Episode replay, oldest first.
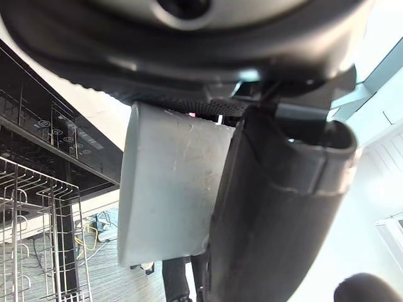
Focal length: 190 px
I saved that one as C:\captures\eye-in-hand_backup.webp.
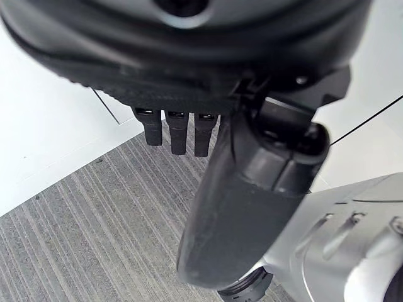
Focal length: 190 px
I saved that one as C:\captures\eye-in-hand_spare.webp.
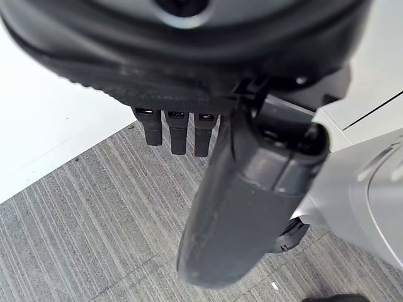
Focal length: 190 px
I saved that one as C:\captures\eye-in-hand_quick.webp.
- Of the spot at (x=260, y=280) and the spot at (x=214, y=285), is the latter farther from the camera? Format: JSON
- {"estimate": false}
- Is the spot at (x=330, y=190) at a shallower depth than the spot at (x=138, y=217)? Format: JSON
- {"estimate": true}
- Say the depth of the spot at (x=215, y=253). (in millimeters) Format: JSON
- {"estimate_mm": 83}
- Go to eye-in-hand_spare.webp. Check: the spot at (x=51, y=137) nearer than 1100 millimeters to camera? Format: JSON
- {"estimate": true}
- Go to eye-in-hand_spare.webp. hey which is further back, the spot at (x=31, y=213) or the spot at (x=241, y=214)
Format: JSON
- {"estimate": "spot at (x=31, y=213)"}
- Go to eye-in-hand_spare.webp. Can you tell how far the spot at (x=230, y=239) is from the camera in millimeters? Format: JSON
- {"estimate_mm": 81}
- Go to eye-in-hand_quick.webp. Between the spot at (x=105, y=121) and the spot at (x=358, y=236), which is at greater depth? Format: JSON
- {"estimate": "spot at (x=105, y=121)"}
